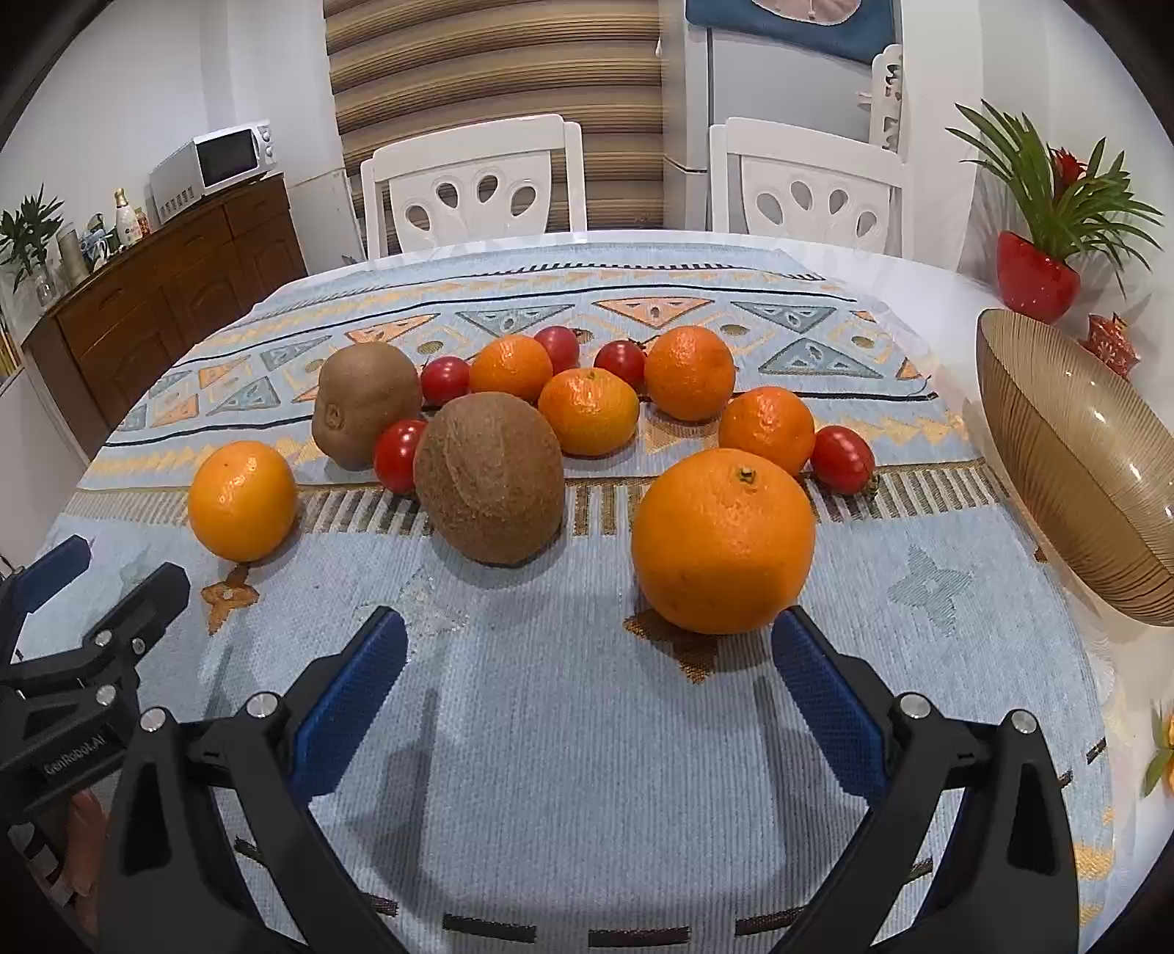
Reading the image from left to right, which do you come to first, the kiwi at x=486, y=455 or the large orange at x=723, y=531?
the kiwi
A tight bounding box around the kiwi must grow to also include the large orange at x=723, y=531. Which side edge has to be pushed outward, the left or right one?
right
